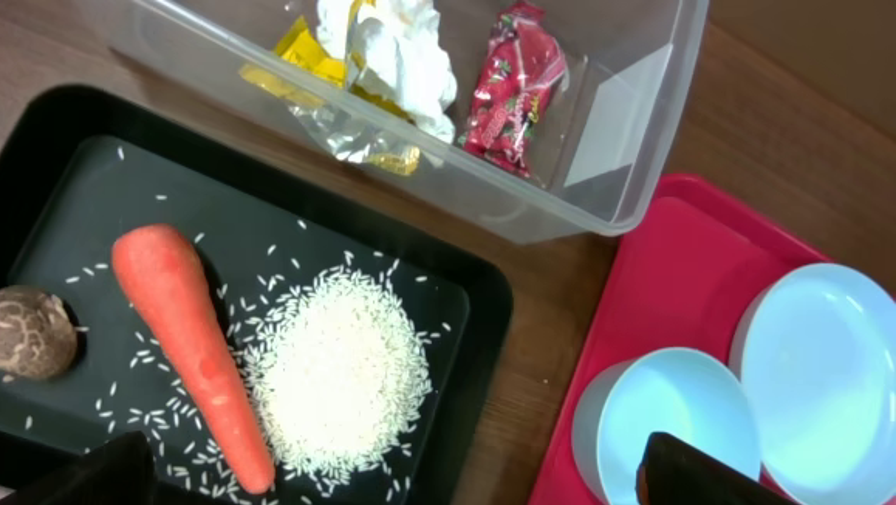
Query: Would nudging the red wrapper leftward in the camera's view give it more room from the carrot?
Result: no
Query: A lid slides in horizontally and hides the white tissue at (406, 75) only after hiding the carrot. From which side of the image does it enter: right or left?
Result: left
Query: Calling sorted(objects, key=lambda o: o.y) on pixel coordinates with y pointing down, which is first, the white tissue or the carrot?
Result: the white tissue
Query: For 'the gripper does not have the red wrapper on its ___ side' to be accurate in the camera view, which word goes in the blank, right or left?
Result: left
